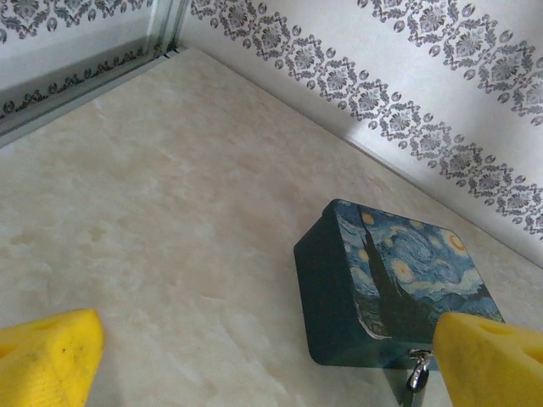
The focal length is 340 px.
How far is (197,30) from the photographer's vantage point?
537 mm

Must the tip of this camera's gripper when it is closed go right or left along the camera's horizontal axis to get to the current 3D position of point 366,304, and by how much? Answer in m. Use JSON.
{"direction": "right", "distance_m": 0.073}

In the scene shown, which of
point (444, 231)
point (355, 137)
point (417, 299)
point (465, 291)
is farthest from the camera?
point (355, 137)

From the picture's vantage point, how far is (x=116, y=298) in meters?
0.24

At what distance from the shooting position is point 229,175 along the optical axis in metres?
0.38

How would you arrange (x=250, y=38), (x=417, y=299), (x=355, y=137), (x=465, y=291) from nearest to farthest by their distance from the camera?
(x=417, y=299) → (x=465, y=291) → (x=250, y=38) → (x=355, y=137)

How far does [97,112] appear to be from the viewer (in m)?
0.35

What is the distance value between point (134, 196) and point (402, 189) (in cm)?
41.4

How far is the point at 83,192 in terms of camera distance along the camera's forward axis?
11.24 inches

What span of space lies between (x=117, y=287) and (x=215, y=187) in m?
0.15

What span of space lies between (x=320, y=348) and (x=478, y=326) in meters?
0.21

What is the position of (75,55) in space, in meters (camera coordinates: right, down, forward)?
(-0.231, -0.183, 0.399)

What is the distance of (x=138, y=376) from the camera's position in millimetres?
218

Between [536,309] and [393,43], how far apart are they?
17.44 inches

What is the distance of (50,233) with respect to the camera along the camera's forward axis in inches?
9.88

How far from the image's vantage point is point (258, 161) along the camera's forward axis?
419mm

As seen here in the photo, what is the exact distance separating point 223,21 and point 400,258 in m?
0.44

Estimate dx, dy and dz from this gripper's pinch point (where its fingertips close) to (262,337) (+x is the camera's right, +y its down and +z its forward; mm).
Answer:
(-4, 74, 180)

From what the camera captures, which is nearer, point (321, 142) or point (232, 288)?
point (232, 288)

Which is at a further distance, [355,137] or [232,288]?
[355,137]

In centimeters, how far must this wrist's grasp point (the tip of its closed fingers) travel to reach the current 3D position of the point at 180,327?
17.9

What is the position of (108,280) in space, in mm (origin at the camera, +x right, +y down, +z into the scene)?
(-118, 55, 248)

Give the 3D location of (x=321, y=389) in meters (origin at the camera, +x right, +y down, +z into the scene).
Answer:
(0.045, 0.148, 0.268)

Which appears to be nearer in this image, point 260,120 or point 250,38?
point 260,120

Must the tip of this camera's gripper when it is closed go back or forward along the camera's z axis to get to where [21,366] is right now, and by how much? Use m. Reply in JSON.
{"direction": "back", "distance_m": 0.029}

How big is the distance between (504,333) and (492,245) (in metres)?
0.58

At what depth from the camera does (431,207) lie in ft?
1.78
